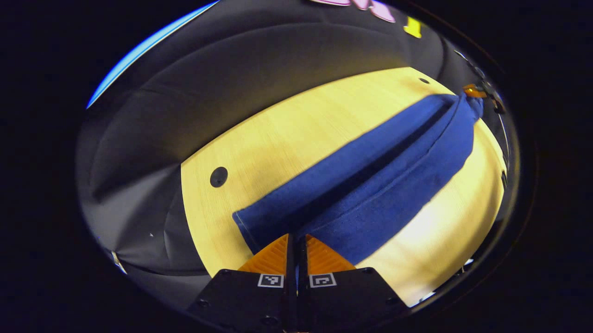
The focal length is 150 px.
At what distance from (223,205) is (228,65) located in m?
0.309

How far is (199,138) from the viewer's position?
0.320 metres

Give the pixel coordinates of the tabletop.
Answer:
(278, 138)

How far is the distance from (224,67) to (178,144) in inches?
9.61

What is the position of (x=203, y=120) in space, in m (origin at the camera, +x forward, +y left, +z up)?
(0.270, 0.209, 0.124)

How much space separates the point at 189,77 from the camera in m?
0.151

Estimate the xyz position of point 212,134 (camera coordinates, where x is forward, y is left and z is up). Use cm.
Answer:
(33.6, 21.9, 10.4)

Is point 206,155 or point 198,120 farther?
point 206,155

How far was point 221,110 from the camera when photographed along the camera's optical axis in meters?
0.275

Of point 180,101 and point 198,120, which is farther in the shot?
point 198,120

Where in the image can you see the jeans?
[370,185]

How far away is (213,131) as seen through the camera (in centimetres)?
32.6

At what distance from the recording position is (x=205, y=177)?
323 millimetres

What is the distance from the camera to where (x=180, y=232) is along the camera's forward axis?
36.2cm

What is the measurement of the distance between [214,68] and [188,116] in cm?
12.9

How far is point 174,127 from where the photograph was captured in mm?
228

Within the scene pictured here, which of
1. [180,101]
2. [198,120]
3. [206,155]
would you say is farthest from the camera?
[206,155]

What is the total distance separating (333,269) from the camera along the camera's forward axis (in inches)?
2.97

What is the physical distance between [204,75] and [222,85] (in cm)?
4.9
